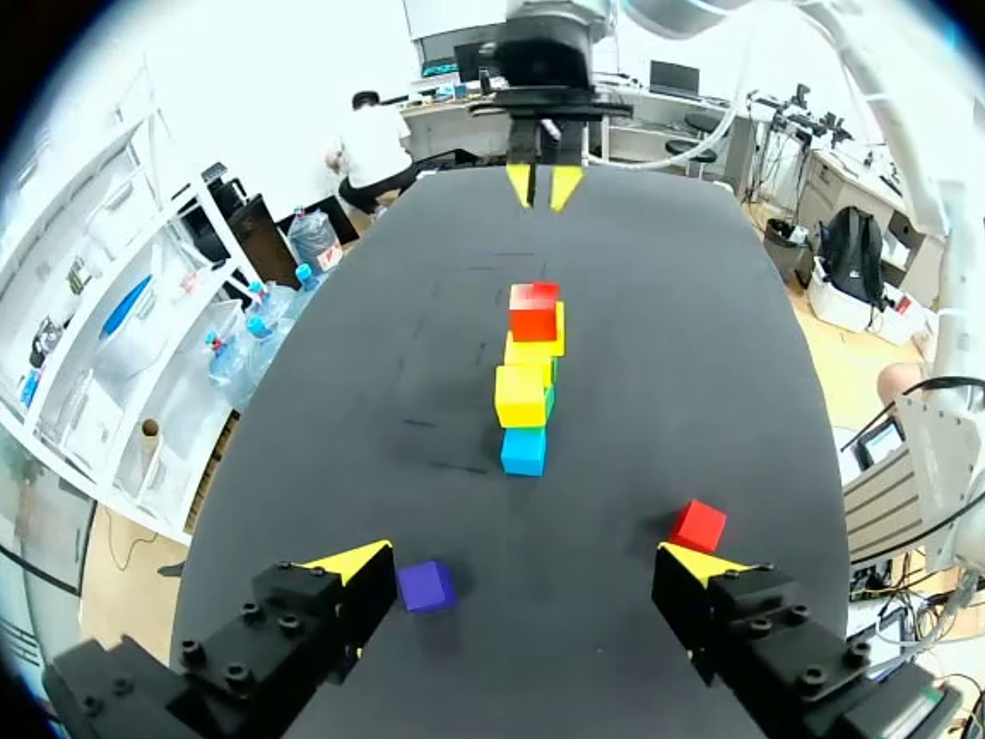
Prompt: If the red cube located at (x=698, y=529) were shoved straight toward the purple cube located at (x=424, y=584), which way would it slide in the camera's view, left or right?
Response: left

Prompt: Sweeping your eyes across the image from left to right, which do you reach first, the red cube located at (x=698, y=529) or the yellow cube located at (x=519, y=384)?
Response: the yellow cube

